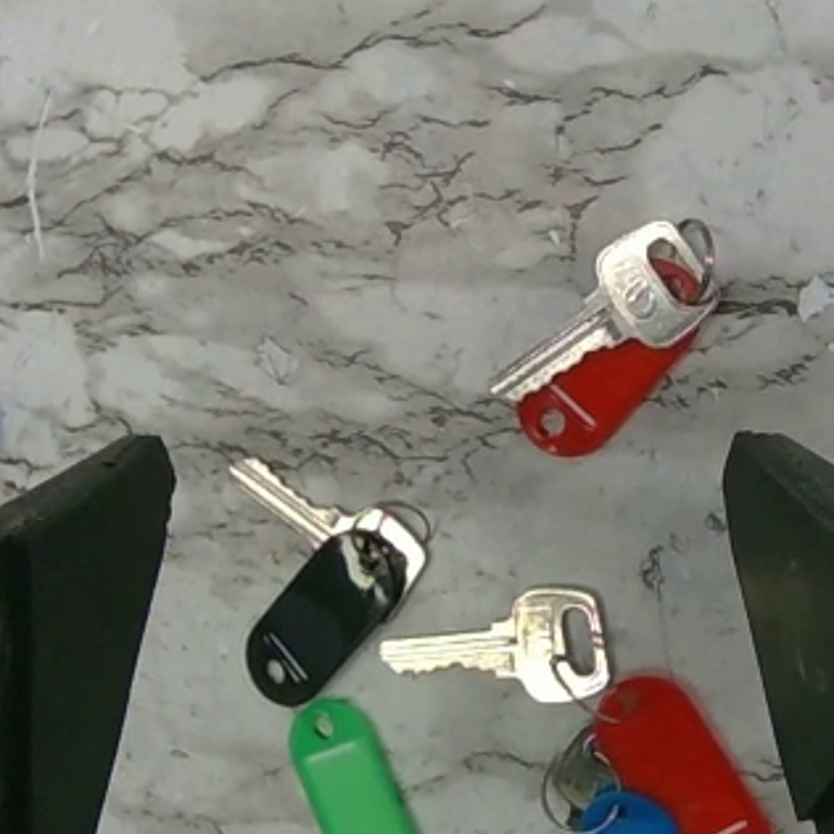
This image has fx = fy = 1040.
I'm curious how wide the black-tagged key located at x=344, y=592 is. A rough figure will do.
2 centimetres
What distance is the red-tagged key located at x=655, y=737 from the camera at? A rough figure will do.
22 centimetres
